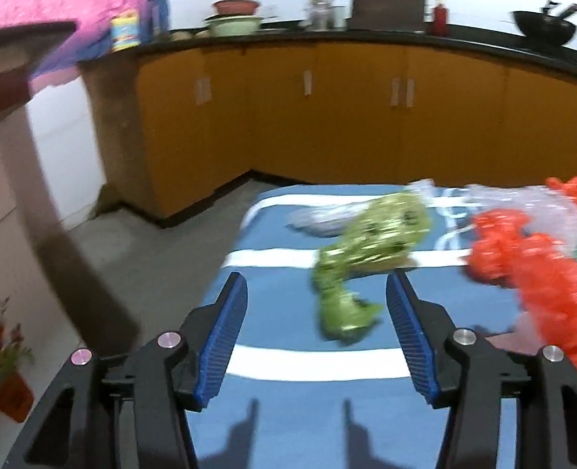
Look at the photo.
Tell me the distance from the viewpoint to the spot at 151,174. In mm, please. About 1174 mm from the camera.
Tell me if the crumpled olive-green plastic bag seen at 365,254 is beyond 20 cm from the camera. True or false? true
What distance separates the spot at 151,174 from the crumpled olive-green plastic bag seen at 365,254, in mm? Looks like 1109 mm.
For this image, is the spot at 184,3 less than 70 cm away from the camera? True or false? false
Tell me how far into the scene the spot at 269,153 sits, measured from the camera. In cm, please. The camera is 152 cm from the spot at 269,153.
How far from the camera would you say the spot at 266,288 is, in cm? I'd say 31 cm.
